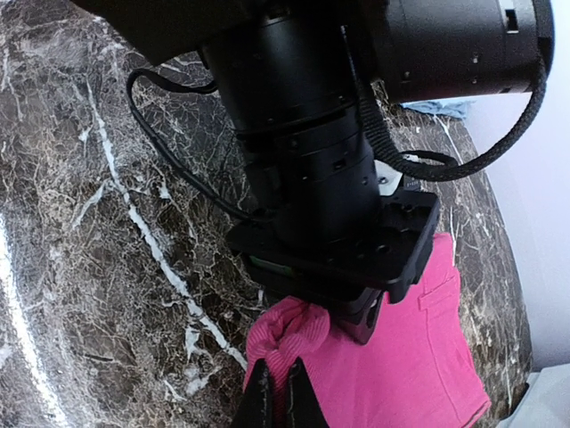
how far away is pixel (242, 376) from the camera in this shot The depth is 18.0 cm.
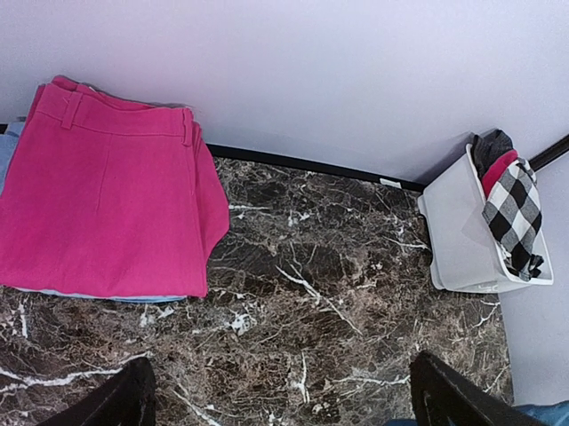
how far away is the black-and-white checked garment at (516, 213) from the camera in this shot The depth is 39.5 cm.
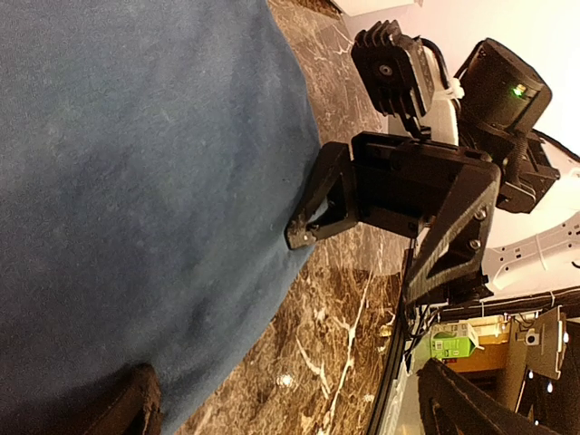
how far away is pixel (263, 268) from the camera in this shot The depth is 15.5 cm.
